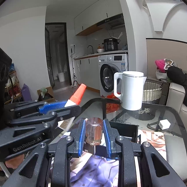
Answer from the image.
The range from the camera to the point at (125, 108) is 535 millimetres.
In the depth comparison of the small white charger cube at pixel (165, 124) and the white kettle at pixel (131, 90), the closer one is the small white charger cube.
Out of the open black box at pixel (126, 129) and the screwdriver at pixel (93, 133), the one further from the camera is the open black box.
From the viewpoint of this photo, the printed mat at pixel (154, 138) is 271 millimetres away.
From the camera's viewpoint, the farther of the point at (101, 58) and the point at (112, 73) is the point at (101, 58).
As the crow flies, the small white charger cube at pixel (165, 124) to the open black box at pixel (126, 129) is 227 millimetres.
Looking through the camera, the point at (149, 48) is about 1245 millimetres away.
